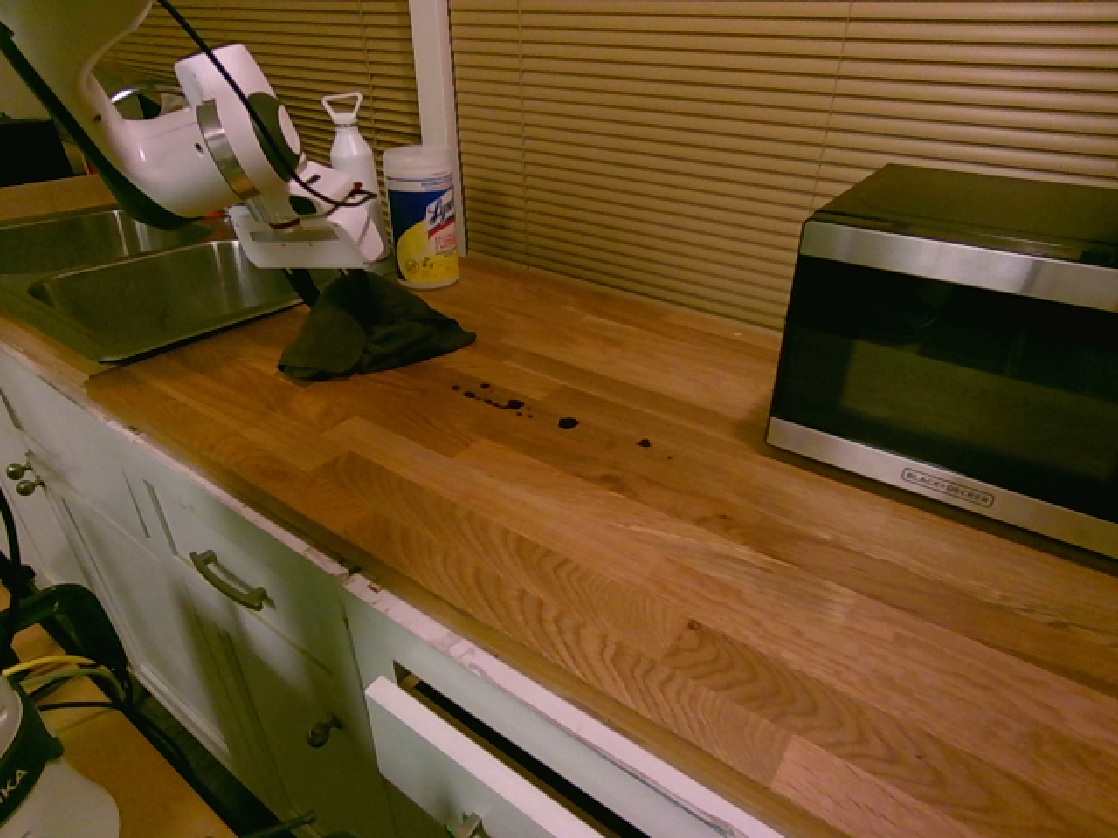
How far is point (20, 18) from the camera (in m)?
0.477
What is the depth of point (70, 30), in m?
0.482
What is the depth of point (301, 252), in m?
0.843
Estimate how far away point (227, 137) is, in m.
0.645
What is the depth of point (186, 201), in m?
0.667
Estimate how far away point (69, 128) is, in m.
0.570
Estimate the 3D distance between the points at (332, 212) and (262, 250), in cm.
14.9
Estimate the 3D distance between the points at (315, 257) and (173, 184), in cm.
20.1
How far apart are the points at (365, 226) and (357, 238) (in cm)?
2.2
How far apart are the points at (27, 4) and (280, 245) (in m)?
0.391
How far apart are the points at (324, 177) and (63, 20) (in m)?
0.321
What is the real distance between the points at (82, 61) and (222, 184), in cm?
16.1
